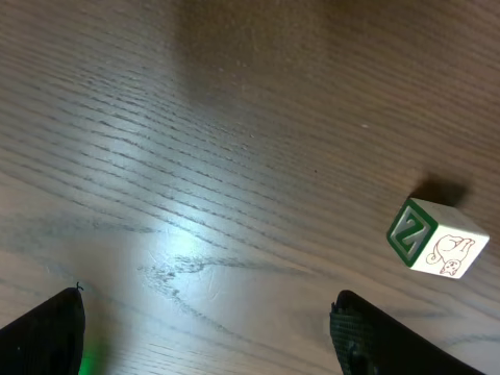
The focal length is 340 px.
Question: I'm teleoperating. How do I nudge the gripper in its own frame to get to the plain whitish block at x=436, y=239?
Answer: right 11.7 cm, down 2.6 cm, forward 7.1 cm

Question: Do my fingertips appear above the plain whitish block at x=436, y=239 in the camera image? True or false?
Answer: false

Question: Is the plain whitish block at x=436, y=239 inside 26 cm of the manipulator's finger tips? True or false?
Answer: true

